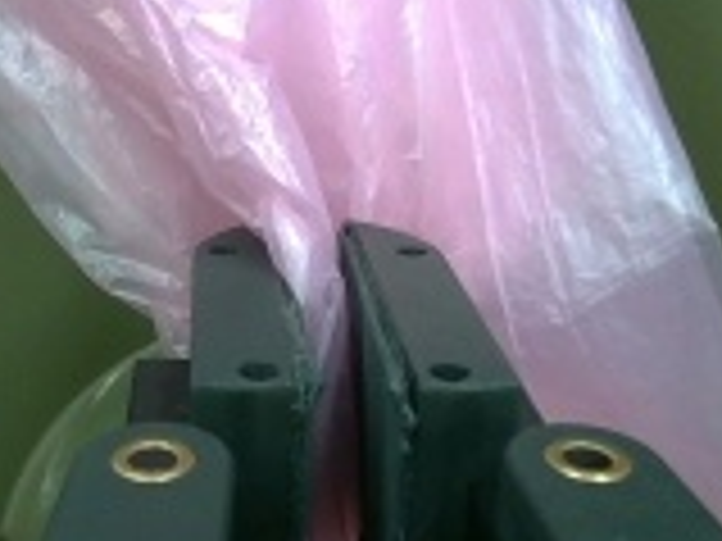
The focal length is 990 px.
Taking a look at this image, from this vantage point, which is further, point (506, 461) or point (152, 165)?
point (152, 165)

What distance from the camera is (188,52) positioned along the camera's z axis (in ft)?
0.363

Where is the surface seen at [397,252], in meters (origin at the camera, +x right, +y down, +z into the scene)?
(0.003, -0.002, 0.102)

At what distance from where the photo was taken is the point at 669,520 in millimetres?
68

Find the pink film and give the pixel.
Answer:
[292, 25]

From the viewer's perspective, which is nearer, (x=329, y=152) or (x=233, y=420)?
(x=233, y=420)

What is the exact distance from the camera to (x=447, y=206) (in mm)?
121

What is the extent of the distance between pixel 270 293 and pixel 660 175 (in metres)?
0.056

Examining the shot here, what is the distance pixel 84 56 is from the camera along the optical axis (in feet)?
0.394

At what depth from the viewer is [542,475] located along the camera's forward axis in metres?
0.072

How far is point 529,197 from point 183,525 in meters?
0.071

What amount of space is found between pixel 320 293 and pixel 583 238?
38 millimetres

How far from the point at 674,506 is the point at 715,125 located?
0.143 m

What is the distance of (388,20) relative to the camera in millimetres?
122

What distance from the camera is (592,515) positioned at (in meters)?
0.067

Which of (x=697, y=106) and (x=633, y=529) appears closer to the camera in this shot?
(x=633, y=529)

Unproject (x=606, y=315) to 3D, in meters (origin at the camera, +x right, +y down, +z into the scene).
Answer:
(0.029, 0.006, 0.123)

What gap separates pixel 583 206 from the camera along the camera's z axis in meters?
0.123
